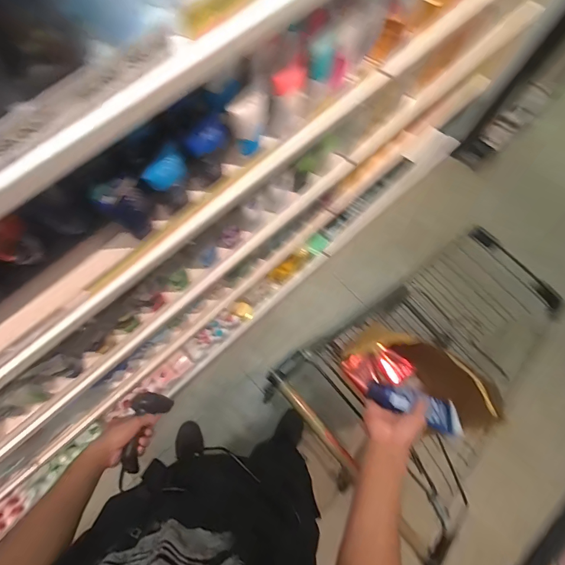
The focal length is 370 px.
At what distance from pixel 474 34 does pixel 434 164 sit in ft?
2.385

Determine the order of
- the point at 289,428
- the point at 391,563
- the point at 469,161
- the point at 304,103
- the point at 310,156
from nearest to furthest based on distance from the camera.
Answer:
the point at 391,563, the point at 304,103, the point at 310,156, the point at 289,428, the point at 469,161

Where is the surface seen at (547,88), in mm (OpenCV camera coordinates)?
(1320, -966, 1906)

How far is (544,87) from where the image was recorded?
190.1 centimetres

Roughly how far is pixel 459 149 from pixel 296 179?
5.876 ft

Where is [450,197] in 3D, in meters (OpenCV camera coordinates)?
(1.172, -0.597, 2.649)

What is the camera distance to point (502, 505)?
2.023 metres

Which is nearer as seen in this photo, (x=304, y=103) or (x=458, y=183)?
(x=304, y=103)

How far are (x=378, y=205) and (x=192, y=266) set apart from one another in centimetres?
143.2

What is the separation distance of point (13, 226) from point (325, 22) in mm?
572

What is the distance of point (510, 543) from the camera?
1.823m

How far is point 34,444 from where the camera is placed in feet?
3.744

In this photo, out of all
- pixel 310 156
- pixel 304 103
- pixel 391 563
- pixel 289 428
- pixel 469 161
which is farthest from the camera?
pixel 469 161

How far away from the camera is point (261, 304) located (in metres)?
1.781

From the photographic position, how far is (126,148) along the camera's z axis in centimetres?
54.2

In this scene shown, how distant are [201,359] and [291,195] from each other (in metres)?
0.949

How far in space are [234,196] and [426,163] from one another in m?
1.758

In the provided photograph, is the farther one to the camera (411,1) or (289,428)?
(289,428)

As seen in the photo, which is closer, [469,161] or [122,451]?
[122,451]

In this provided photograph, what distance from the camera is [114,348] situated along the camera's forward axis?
91.9 cm

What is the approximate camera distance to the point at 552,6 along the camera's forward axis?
144.0cm

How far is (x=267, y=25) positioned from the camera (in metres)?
0.428

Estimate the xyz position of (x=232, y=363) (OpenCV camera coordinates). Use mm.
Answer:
(-252, 408, 1875)
